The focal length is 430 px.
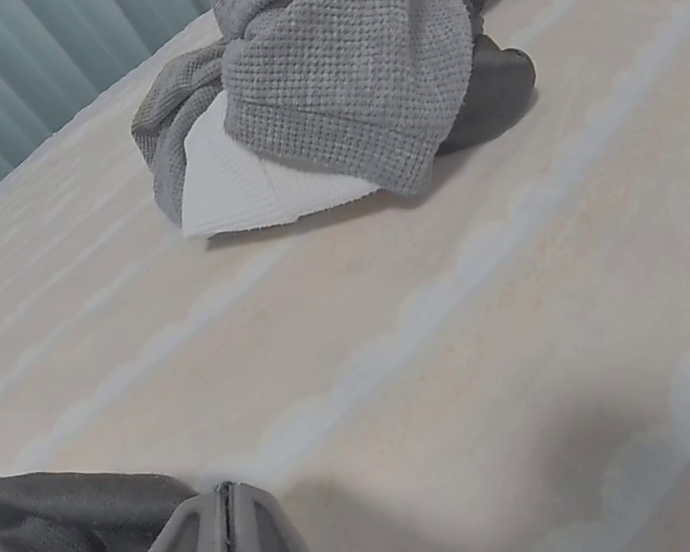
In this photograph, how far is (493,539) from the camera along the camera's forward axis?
9.4 centimetres

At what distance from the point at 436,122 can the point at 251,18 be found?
0.102m

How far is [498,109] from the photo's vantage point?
0.182 m

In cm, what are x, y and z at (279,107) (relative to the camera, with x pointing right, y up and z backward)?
(-2.2, 6.3, -15.5)

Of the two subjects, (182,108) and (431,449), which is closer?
(431,449)

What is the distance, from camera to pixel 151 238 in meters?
0.248

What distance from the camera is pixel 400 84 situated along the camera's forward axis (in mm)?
148

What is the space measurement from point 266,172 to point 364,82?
0.184 feet

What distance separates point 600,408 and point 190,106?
9.52 inches

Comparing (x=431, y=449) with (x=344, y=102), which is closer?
(x=431, y=449)

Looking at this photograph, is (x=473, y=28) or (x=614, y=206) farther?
(x=473, y=28)

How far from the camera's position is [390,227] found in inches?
6.95

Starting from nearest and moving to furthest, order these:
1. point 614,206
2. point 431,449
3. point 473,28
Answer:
point 431,449
point 614,206
point 473,28

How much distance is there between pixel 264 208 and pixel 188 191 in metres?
0.048

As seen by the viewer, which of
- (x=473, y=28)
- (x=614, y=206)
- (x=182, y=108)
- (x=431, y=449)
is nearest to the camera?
(x=431, y=449)

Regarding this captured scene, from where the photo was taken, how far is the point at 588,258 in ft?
0.442

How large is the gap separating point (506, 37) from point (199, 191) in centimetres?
20.3

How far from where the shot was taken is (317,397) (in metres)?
0.137

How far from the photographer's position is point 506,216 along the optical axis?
158 millimetres

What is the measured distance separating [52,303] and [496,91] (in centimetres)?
28.8

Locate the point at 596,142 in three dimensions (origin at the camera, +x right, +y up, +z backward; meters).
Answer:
(0.102, 0.051, -0.164)

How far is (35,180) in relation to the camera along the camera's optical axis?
22.38 inches

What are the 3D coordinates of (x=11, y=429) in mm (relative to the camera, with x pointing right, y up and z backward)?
(-171, -85, -175)
